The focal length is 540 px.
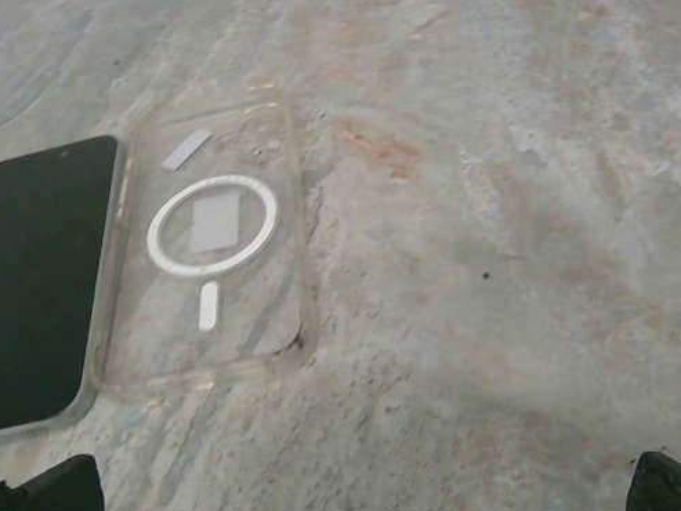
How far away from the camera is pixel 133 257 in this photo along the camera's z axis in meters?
0.220

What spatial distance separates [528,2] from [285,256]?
0.207 metres

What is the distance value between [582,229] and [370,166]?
0.290 feet

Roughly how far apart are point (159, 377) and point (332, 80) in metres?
0.172

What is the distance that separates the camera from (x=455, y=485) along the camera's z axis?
0.141 meters

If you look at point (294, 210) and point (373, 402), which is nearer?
point (373, 402)

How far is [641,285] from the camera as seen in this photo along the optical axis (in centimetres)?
17.1

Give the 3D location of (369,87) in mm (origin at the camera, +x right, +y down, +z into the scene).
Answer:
(14, -82, 270)

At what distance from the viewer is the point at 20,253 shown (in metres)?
0.220

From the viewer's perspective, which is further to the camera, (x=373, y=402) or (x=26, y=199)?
(x=26, y=199)

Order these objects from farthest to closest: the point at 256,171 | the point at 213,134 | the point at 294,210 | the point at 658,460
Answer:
the point at 213,134
the point at 256,171
the point at 294,210
the point at 658,460

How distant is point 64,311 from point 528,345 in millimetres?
161

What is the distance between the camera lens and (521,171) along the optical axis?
214mm

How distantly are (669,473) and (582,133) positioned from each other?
172 mm

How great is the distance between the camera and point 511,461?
0.466 feet

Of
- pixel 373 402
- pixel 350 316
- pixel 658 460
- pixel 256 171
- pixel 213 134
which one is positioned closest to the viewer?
pixel 658 460

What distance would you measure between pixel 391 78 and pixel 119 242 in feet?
0.492

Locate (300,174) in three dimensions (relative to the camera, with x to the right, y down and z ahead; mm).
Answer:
(-17, -34, 236)

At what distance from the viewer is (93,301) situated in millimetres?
197

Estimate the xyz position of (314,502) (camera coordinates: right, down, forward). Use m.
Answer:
(-0.007, 0.068, 0.144)

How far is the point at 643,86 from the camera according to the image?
0.772 feet

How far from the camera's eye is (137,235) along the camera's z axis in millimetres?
229

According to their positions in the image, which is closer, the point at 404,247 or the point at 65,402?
the point at 65,402
